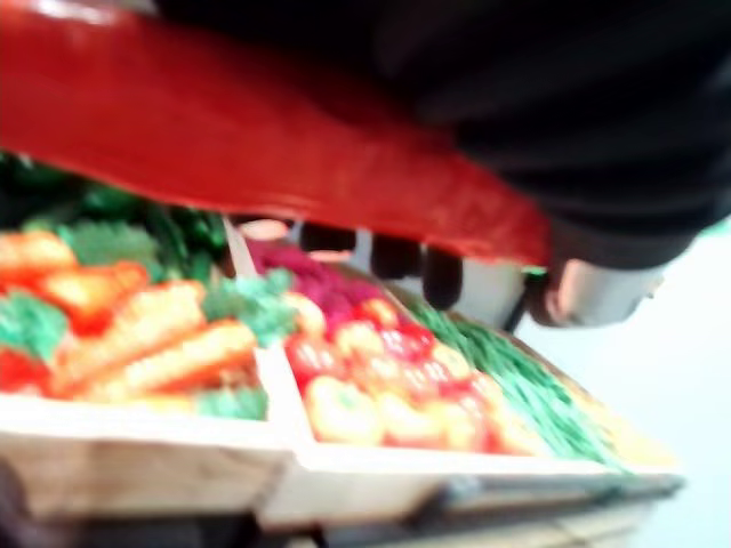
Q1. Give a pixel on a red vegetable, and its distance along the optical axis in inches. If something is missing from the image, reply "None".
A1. [286, 150], 2.9 inches

